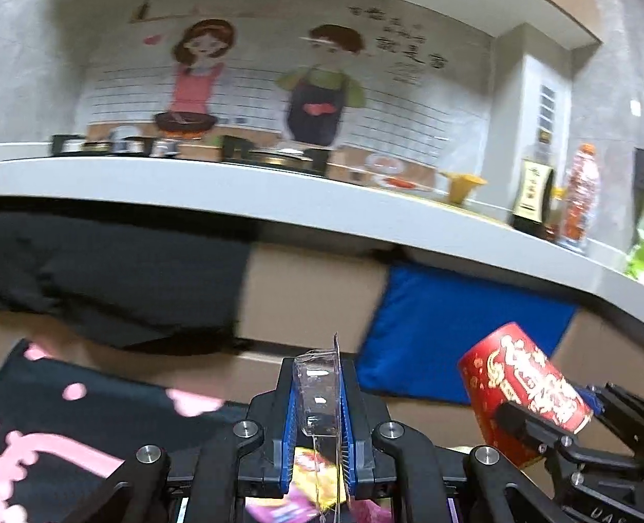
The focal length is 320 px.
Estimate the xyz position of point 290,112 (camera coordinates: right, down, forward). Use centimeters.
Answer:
(-8.6, -42.6, 82.6)

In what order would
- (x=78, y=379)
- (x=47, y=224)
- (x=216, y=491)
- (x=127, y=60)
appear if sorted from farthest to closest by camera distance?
(x=127, y=60)
(x=78, y=379)
(x=47, y=224)
(x=216, y=491)

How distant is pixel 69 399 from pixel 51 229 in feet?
0.790

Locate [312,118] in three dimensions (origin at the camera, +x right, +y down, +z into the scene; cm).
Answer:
(-2.6, -40.6, 83.5)

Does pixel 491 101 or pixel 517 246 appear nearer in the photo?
pixel 517 246

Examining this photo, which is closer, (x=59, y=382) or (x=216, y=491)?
(x=216, y=491)

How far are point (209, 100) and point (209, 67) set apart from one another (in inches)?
4.40

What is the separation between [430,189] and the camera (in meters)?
0.913

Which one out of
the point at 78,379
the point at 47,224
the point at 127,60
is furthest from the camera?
the point at 127,60

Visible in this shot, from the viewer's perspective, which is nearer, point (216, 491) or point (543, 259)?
point (216, 491)

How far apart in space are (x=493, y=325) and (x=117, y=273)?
49.2 centimetres

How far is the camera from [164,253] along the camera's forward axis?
0.323m

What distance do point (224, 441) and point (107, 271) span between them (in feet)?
1.083

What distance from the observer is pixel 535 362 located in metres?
0.143

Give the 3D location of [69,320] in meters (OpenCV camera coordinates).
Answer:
(-0.342, 0.073, 0.322)

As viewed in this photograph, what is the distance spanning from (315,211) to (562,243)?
65.7 cm

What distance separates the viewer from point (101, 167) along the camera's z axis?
28.8cm

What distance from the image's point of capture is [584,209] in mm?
547

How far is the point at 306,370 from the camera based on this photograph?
103 millimetres

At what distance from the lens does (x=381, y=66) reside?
0.802 metres

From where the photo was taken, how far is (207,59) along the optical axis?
0.759 metres

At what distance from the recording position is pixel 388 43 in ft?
2.561

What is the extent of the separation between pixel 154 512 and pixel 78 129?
1.177 metres
